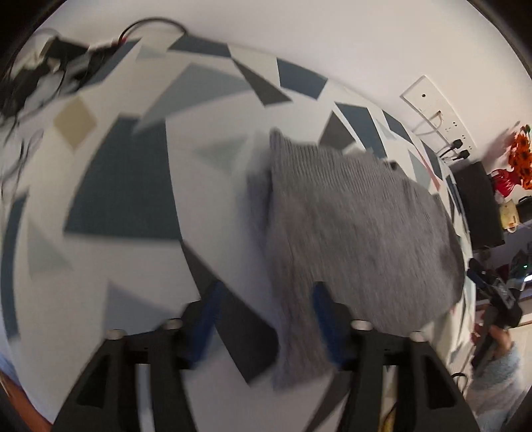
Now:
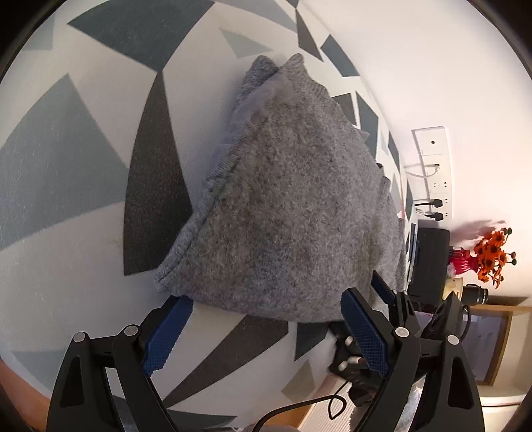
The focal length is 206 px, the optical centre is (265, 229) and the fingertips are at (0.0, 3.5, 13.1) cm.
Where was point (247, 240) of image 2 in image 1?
[322, 336]
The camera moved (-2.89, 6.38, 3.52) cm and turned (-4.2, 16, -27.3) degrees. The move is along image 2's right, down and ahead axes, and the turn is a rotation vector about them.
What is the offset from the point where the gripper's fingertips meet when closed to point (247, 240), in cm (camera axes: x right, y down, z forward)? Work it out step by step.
In image 1: (322, 336)
Lens distortion: too large to triangulate
Depth ≈ 13.1 cm
Right of the camera = (x − centre x) × depth ÷ focal length = (247 − 265) × 13.1 ÷ 206 = -1.1 cm
Down from the camera = (y − centre y) × depth ÷ focal length = (240 − 229) × 13.1 ÷ 206 = 0.7 cm
From the fingertips = (right, down, depth) − fingertips = (-1.1, 0.7, 13.1) − (0.0, 3.5, 13.1) = (-1.1, -2.8, 0.0) cm
Between the fingers? no
